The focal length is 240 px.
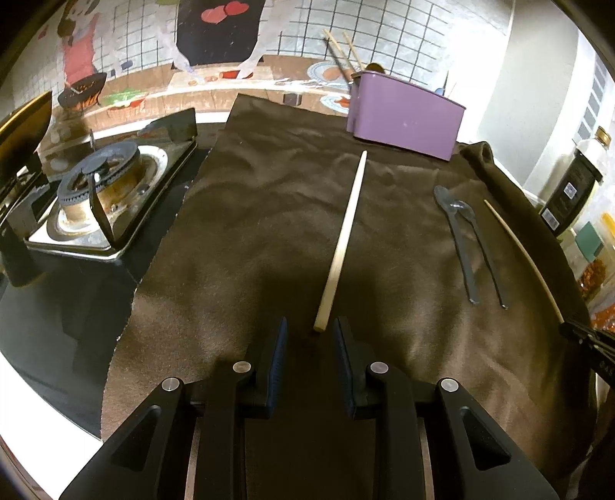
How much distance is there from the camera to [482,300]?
16.6cm

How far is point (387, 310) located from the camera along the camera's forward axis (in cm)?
15.1

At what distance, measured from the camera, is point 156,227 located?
16.7cm

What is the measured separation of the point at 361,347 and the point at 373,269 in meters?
0.09

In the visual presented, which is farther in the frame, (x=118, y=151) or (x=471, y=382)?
(x=118, y=151)

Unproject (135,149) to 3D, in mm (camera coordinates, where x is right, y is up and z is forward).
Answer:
(-192, 123, 190)

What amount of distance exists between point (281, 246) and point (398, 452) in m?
0.15

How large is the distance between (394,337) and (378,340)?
0.039 ft

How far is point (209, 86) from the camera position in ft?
1.07

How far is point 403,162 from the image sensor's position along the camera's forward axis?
289 mm

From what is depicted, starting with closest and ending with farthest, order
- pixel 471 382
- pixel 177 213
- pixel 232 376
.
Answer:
pixel 232 376 → pixel 471 382 → pixel 177 213

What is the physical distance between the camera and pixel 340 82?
33.4 centimetres

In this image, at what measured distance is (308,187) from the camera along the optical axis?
0.22 metres

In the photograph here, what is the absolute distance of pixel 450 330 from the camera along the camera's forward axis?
5.70 inches

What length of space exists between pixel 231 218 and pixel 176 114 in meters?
0.18

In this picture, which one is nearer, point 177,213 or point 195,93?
point 177,213

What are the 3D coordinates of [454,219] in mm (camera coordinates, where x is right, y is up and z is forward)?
(167, 46, 230)

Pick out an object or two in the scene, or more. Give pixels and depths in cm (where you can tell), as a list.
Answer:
- gas stove (100,192)
- brown cloth (250,231): 17.4 cm
- purple utensil holder (403,115): 28.0 cm
